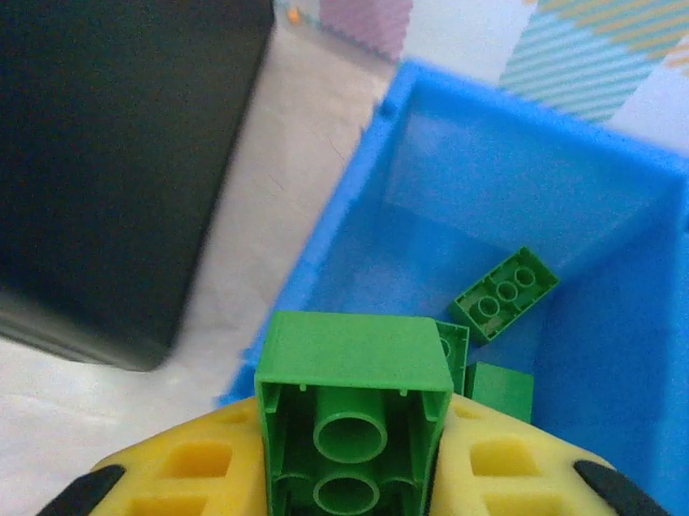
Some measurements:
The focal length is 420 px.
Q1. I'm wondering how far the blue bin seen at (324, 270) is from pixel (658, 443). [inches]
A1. approximately 5.2 in

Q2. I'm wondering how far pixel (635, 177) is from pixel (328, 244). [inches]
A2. approximately 6.1 in

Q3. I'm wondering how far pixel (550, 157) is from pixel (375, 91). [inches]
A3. approximately 7.1 in

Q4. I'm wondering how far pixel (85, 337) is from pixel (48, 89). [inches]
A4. approximately 3.6 in

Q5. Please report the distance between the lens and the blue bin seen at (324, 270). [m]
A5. approximately 0.175 m

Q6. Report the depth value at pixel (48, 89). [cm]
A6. approximately 11.5 cm

